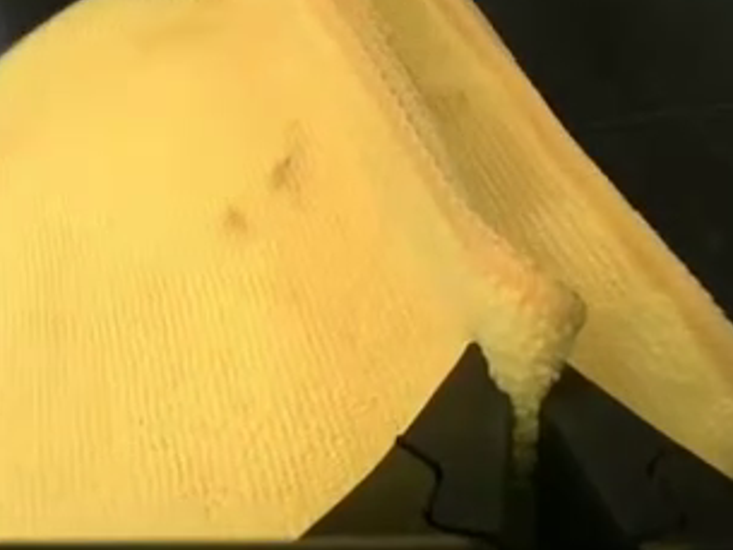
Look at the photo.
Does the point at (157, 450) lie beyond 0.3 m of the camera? No.
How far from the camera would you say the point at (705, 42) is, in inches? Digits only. 6.1
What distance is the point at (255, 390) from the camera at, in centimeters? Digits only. 15.3
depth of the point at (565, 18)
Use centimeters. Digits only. 17.5
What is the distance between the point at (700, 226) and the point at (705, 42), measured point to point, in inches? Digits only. 1.7
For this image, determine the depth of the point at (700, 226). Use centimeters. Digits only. 13.8
